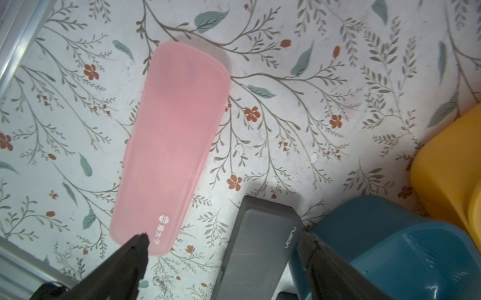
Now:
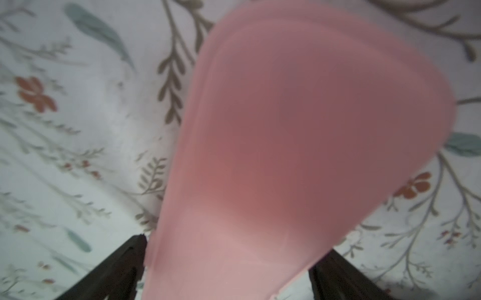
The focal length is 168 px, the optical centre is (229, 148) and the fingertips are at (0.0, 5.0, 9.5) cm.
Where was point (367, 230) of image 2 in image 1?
[244, 143]
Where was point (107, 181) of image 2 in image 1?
[113, 117]
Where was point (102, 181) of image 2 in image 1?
[110, 117]
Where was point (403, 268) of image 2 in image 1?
[274, 173]
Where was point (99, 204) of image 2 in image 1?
[105, 133]
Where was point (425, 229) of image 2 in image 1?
[270, 140]
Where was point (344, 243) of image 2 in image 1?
[236, 154]
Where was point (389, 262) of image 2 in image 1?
[264, 168]
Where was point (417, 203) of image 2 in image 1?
[259, 124]
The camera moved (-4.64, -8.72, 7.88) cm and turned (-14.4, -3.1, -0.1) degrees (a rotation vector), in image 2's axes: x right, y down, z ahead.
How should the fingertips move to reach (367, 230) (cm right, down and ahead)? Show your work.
In image 1: (244, 143)
Lens distortion: small
Without the rotation = (244, 143) rotated by (14.4, 3.1, 0.1) degrees = (254, 99)
Shift in y = 99 - 230 = -131 px
Pixels from centre = 99 - 148 = -49 px
Depth = (focal length × move down - pixels from centre × move ahead) / shift = (168 × (-8.72) - (-49) × 7.88) / (-131) = (-1464.96 - (-386.12)) / (-131) = -1078.84 / (-131) = 8.2 cm
Right of the camera ≈ 6.8 cm
Down from the camera ≈ 3.7 cm
From the fingertips = (right, down, depth) - fingertips = (6.8, 3.7, 8.2) - (0.0, 5.0, 9.5) = (6.8, -1.3, -1.3) cm
Would the fingertips close on that exact spot? no
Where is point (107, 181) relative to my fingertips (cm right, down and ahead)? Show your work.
In image 1: (113, 117)
Lens distortion: small
Without the rotation = (113, 117) rotated by (14.4, 3.1, 0.1) degrees = (117, 72)
Shift in y = 72 - 181 = -109 px
Pixels from centre = 72 - 148 = -76 px
Depth = (focal length × move down - pixels from centre × move ahead) / shift = (168 × (-8.72) - (-76) × 7.88) / (-109) = (-1464.96 - (-598.88)) / (-109) = -866.08 / (-109) = 7.9 cm
Right of the camera = (x - centre x) × depth / focal length = (107 - 229) × 7.9 / 168 = -5.7 cm
Down from the camera = (y - centre y) × depth / focal length = (181 - 148) × 7.9 / 168 = 1.6 cm
From the fingertips = (right, down, depth) - fingertips = (-5.7, 1.6, 7.9) - (0.0, 5.0, 9.5) = (-5.7, -3.4, -1.6) cm
Would the fingertips close on that exact spot? no
